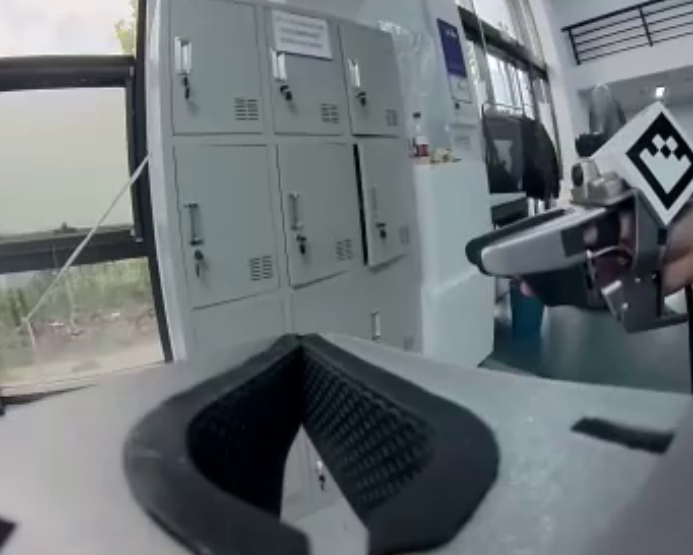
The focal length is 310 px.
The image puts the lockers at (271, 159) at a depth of 80.6 cm.
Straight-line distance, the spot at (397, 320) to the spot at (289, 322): 47.5 cm.
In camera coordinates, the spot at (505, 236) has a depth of 24.3 cm.
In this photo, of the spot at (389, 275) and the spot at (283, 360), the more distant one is the spot at (389, 275).
